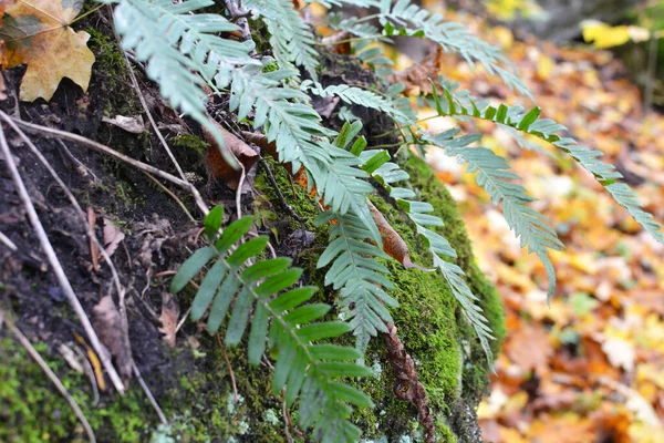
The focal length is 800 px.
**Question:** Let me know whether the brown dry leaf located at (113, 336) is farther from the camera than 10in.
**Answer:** Yes

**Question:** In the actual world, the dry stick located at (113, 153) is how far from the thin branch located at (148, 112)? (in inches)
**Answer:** Approximately 1.8in

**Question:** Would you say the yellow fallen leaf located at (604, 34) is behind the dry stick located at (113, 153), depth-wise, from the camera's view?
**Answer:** Yes

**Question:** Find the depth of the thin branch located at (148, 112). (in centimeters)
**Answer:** Approximately 47.9cm

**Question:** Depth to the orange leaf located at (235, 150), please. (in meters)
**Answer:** Approximately 0.482m

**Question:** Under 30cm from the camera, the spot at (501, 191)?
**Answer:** No

